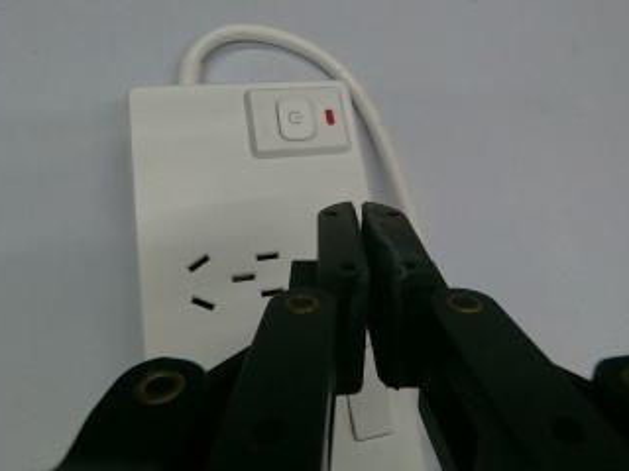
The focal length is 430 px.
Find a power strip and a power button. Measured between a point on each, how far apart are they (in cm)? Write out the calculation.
Power strip: at (246, 150), depth: about 15.8 cm
Power button: at (295, 110), depth: about 16.3 cm
Difference in the image plane: about 2.4 cm
Depth difference = 16.3 - 15.8 = 0.5 cm
Distance = sqrt(difference in the image plane^2 + depth difference^2) = sqrt(2.4^2 + 0.5^2) = 2.5 cm
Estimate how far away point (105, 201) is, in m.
0.17
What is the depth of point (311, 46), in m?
0.20
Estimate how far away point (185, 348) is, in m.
0.14
